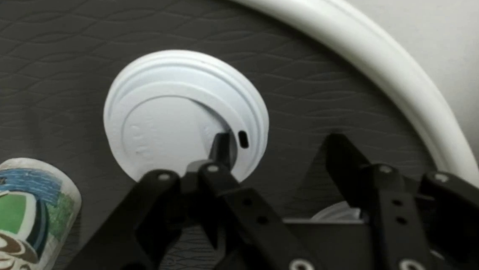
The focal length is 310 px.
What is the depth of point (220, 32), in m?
0.147
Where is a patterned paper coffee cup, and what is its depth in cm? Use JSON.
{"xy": [15, 211], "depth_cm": 16.9}
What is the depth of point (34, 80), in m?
0.174
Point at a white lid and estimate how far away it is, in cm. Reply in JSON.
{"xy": [182, 98], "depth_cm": 14.6}
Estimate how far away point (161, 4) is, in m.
0.143
